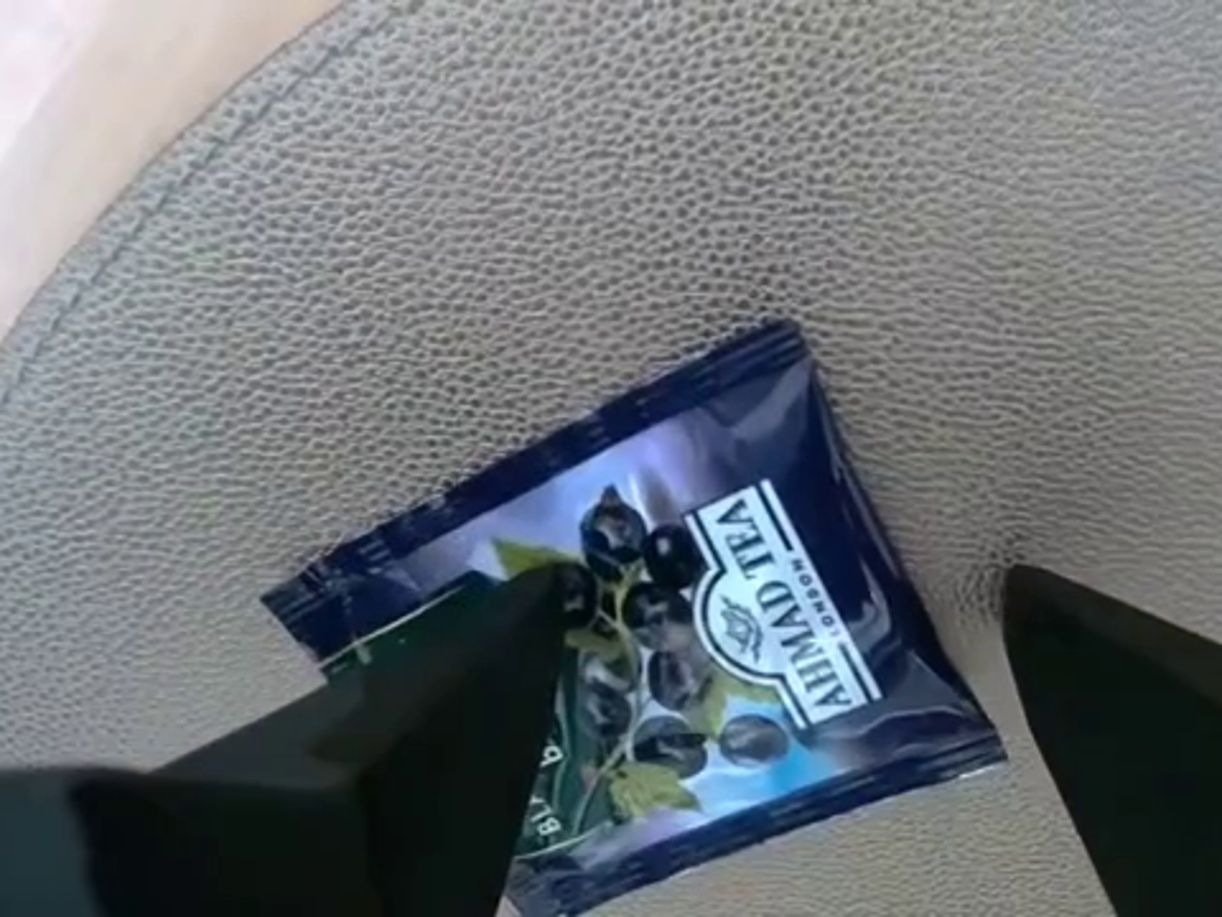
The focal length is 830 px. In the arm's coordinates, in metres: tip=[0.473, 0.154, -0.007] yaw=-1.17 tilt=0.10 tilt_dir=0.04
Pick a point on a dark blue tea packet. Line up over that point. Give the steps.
Dark blue tea packet: at (660, 640)
Spot straight below the gripper: (790, 609)
Offset right in the image: about -0.017 m
Offset up in the image: about -0.002 m
Image right, in the arm's axes = (cos(yaw), sin(yaw)) = (cos(-1.17), sin(-1.17)) = (0.390, -0.921)
Image up, in the arm's axes = (-sin(yaw), cos(yaw)) = (0.921, 0.390)
Move = offset right * image right + offset up * image up = -0.017 * (0.390, -0.921) + (-0.002) * (0.921, 0.390) = (-0.008, 0.015) m
Goal = tip + move = (0.473, 0.154) + (-0.008, 0.015) = (0.465, 0.169) m
Length of the move = sqrt((-0.008)^2 + 0.015^2) = 0.017 m
Lined up already (within 0.02 m)? 0.017 < 0.02, so yes
